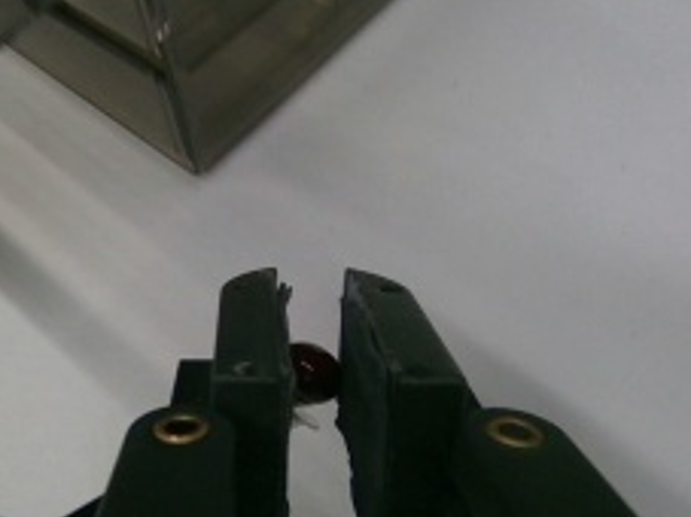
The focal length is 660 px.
- Estimate, in the real 3D scene, the distance from the point at (579, 202) to the bead at (315, 366). Report lengths in centimetres.
- approx. 10.2 cm
- What's the spatial distance between the point at (522, 174) and the point at (558, 509)? Report lengths in centimetres.
- approx. 12.6 cm
- Camera distance of the point at (613, 196)? Report lengths in centimetres.
- approx. 17.2 cm
- How far into the scene is the bead at (315, 366), counting from the camera? Report lengths in centimetres.
- approx. 9.4 cm
- Based on this photo, what's the distance between the point at (117, 162) and the point at (613, 196)? Report lengths in centimetres.
- approx. 12.7 cm
- Tell me how far it is between the point at (433, 34) and the point at (659, 320). Report lengths in centimetres.
- approx. 9.9 cm
- Tell me: the point at (558, 509) or the point at (659, 320), which is nearer the camera?
- the point at (558, 509)
